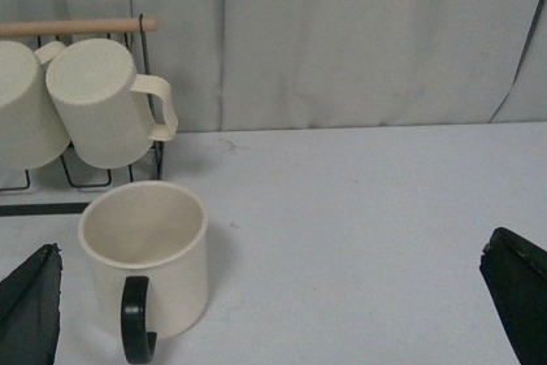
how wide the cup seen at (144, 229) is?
I'd put it at 80 mm.
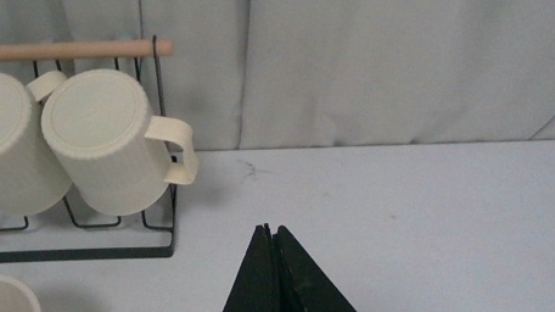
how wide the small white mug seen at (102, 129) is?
I'd put it at 73 mm.
